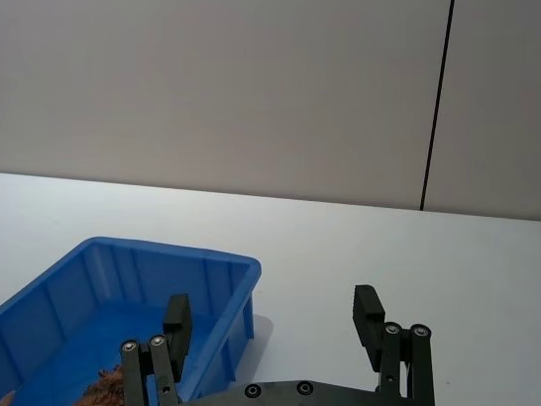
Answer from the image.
depth of the spot at pixel [130, 276]
1. 662 mm
2. 213 mm
3. 375 mm
-> 3.
Estimate the distance between the camera and the spot at pixel [410, 24].
1. 114 mm
2. 458 mm
3. 57 mm
4. 228 mm
-> 2.
I need to know which is nearer the camera, the spot at pixel [262, 290] or the spot at pixel [109, 113].
1. the spot at pixel [262, 290]
2. the spot at pixel [109, 113]
-> 1.
Give the 3D distance separating the spot at pixel [262, 290] and the spot at pixel [468, 190].
1. 319 mm
2. 702 mm
-> 1.
Estimate the camera's range to the spot at pixel [468, 190].
1. 528 mm
2. 880 mm
-> 1.
